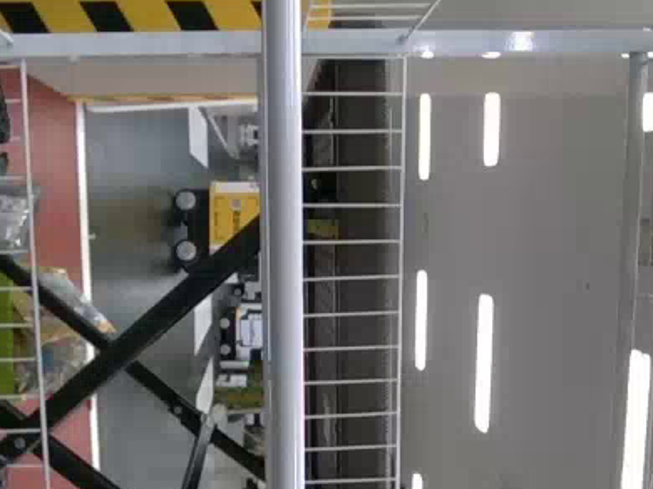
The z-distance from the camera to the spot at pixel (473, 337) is 50.5 centimetres.
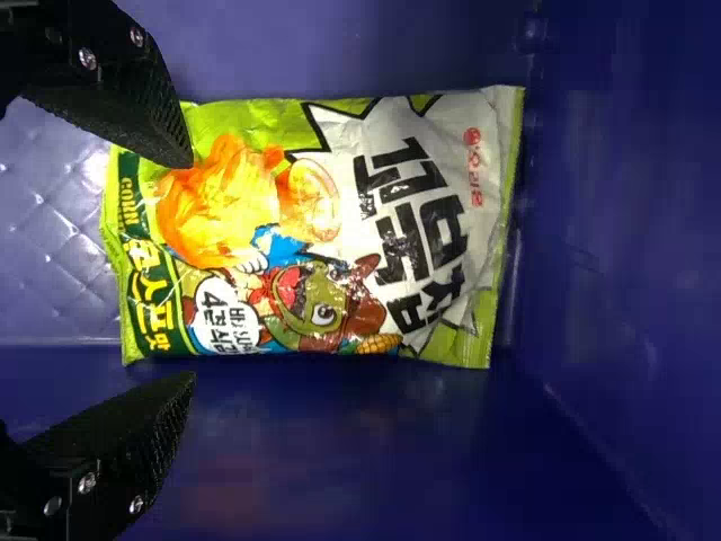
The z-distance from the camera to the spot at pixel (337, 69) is 26.4 centimetres.
